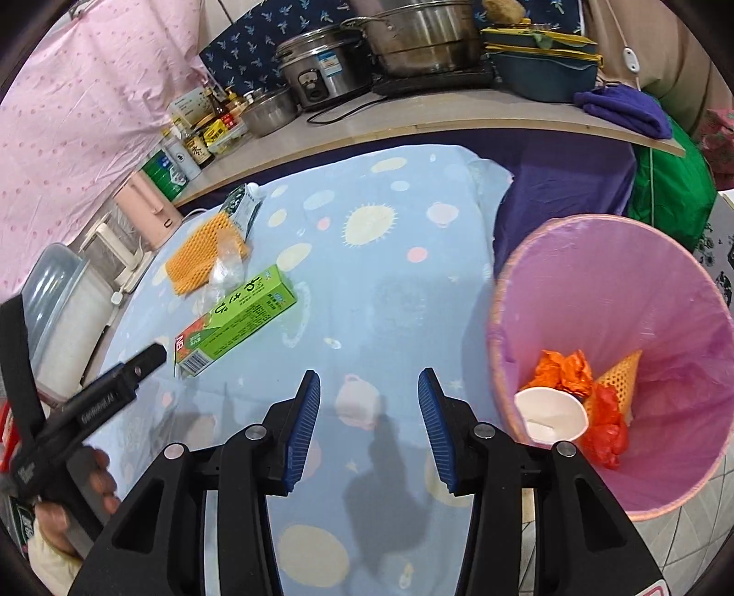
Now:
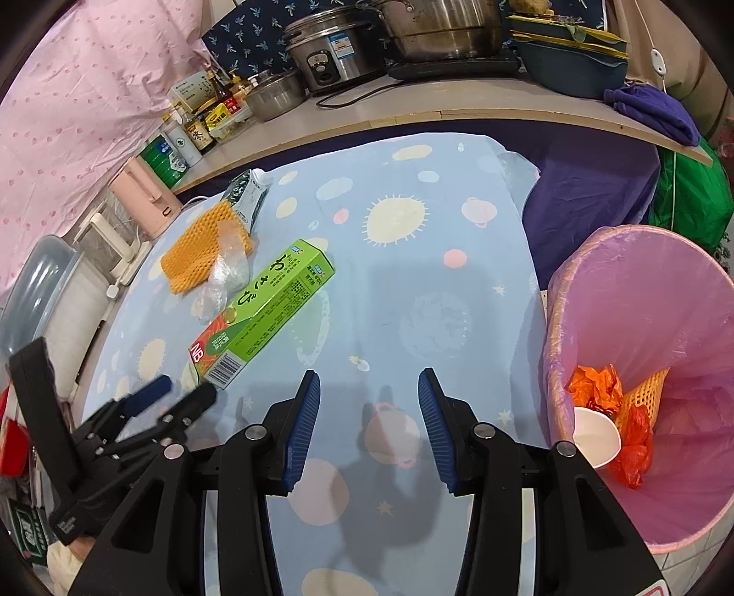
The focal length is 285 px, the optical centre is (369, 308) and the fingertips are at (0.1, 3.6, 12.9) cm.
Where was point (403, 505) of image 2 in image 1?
[367, 464]
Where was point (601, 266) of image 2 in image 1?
[552, 253]
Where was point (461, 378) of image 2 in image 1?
[417, 352]
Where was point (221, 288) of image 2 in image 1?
[220, 287]
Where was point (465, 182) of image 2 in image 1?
[432, 189]
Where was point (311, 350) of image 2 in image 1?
[294, 335]
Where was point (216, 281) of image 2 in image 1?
[215, 281]
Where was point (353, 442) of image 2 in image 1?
[325, 409]
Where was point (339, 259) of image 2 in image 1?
[320, 260]
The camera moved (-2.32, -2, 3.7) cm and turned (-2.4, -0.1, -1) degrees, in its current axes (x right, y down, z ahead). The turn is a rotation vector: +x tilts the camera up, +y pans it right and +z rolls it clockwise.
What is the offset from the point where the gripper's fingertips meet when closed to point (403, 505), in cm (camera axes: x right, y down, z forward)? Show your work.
In image 1: (367, 464)
Lens distortion: too large to triangulate
Depth ≈ 13.7 cm
Right of the camera ≈ 2.1 cm
Down from the camera ≈ 11.6 cm
Offset = (right, down, depth) - fingertips = (2.1, 11.6, 13.7) - (0.1, 3.6, 12.9) = (2.0, 8.0, 0.8) cm
Between the fingers? no
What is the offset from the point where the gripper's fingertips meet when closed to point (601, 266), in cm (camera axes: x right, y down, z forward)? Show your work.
In image 1: (552, 253)
Lens distortion: too large to triangulate
Depth ≈ 16.4 cm
Right of the camera ≈ 18.0 cm
Down from the camera ≈ -3.3 cm
Offset = (right, down, depth) - fingertips = (18.0, -3.3, 16.4) - (0.1, 3.6, 12.9) = (17.9, -6.9, 3.5) cm
Between the fingers? no
